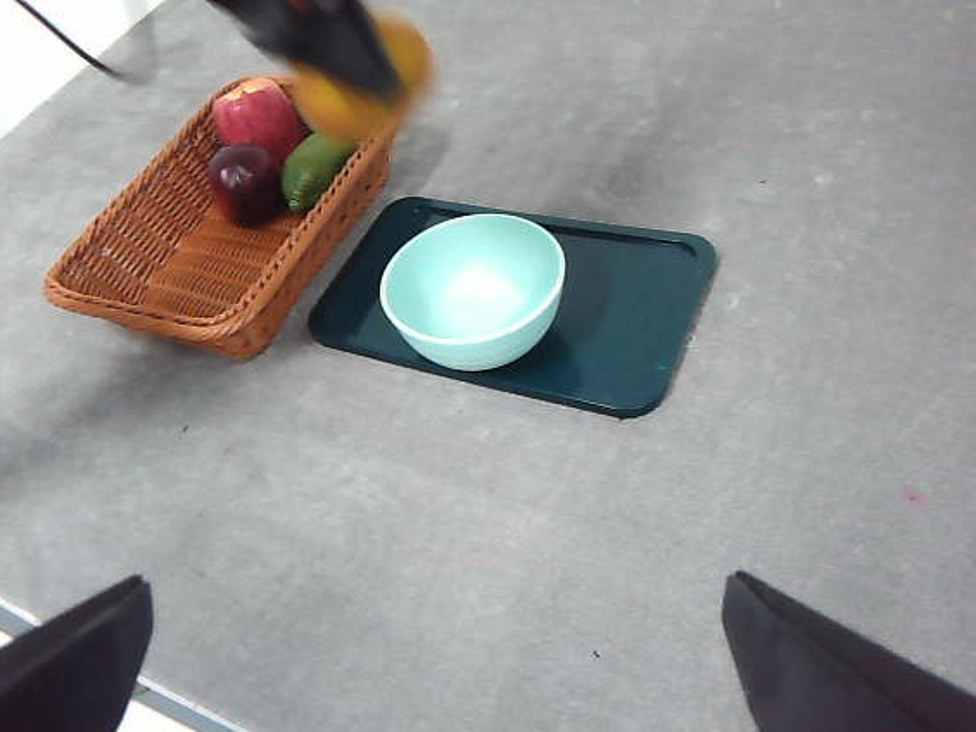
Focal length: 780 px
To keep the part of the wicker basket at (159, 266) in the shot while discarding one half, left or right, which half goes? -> right
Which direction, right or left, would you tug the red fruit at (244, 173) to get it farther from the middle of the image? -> left
